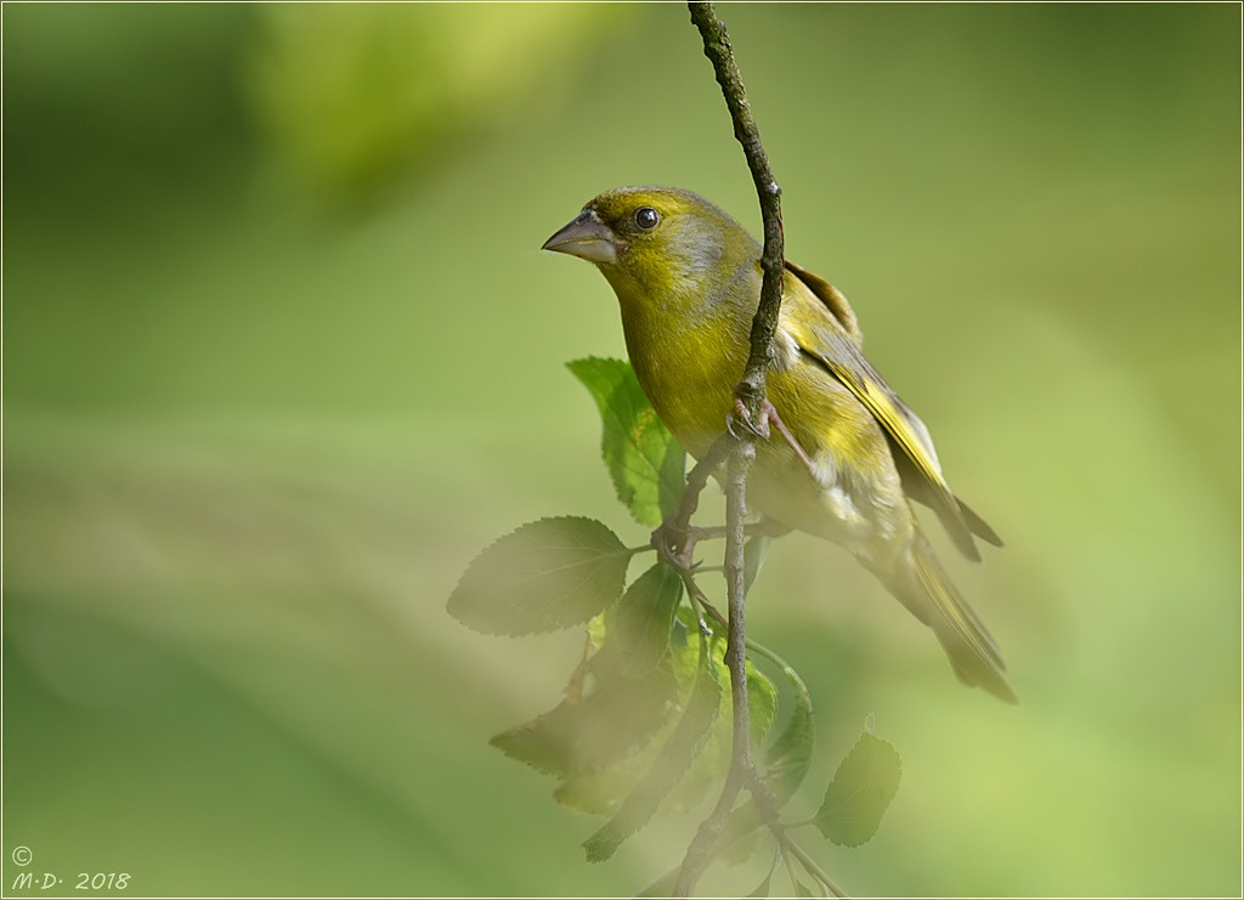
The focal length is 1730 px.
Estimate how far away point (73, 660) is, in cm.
57.5
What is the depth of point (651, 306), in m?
0.388
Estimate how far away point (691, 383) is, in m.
0.373
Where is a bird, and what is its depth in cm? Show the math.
Location: (807, 398)
Endpoints: (605, 193), (1016, 700)
Apparent span = sqrt((1016 - 605)**2 + (700 - 193)**2) = 653 px
True span ~ 15.1 cm
Depth = focal length * true span / apparent span = 1730 * 15.1 / 653 = 40.0 cm
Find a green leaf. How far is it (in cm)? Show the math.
Location: (663, 763)
Endpoints: (601, 860), (718, 681)
Apparent span = sqrt((718 - 601)**2 + (860 - 681)**2) = 214 px
True span ~ 3.9 cm
Depth = focal length * true span / apparent span = 1730 * 3.9 / 214 = 31.5 cm
